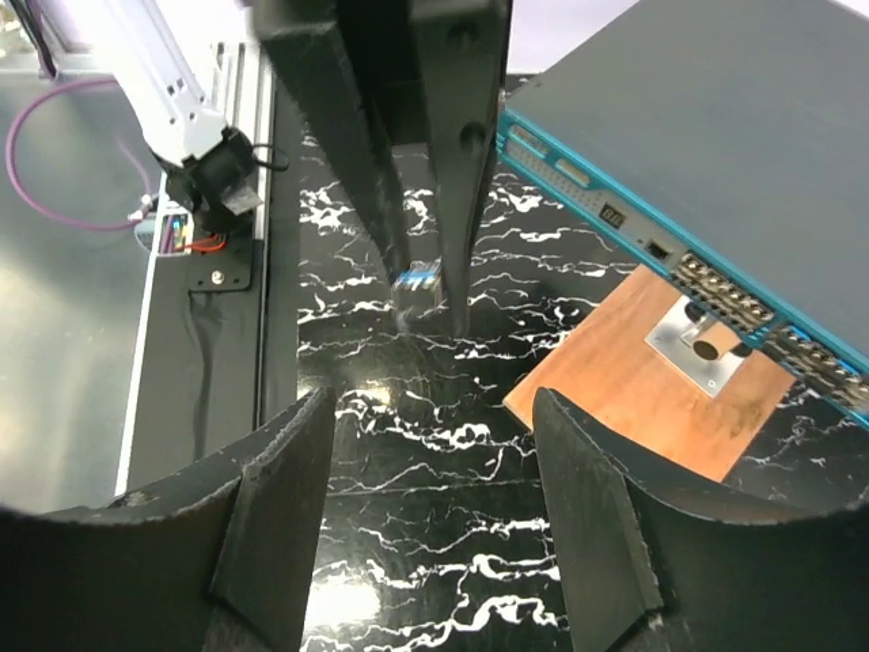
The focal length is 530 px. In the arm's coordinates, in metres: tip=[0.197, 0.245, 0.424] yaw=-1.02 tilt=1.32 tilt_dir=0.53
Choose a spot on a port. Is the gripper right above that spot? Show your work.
Port: at (653, 247)
Where the gripper would land: (394, 532)
Offset right in the picture ≈ 0.148 m
Offset up in the picture ≈ 0.144 m
Picture right, in the arm's axes = (cos(yaw), sin(yaw)) = (cos(-1.02), sin(-1.02)) = (0.523, -0.852)
Picture up, in the arm's axes = (-sin(yaw), cos(yaw)) = (0.852, 0.523)
Move = offset right × picture right + offset up × picture up = 0.148 × (0.523, -0.852) + 0.144 × (0.852, 0.523) = (0.200, -0.051) m
New position = tip + move = (0.197, 0.245) + (0.200, -0.051) = (0.397, 0.194) m
Length of the move = √(0.200² + (-0.051)²) = 0.206 m
Lined up (within 0.02 m)? 0.206 ≥ 0.02, so no
